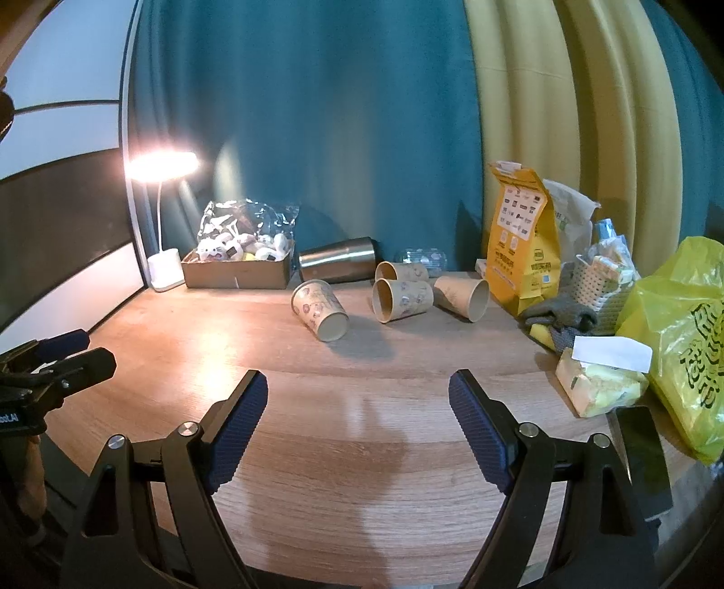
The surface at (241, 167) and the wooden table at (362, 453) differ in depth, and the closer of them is the wooden table at (362, 453).
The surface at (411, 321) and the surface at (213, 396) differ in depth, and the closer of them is the surface at (213, 396).
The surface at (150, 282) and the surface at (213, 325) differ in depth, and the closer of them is the surface at (213, 325).
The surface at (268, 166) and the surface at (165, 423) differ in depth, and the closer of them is the surface at (165, 423).
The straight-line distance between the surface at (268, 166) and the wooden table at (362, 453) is 57.2 centimetres.
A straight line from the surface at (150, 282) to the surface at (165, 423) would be 49.2 centimetres long.
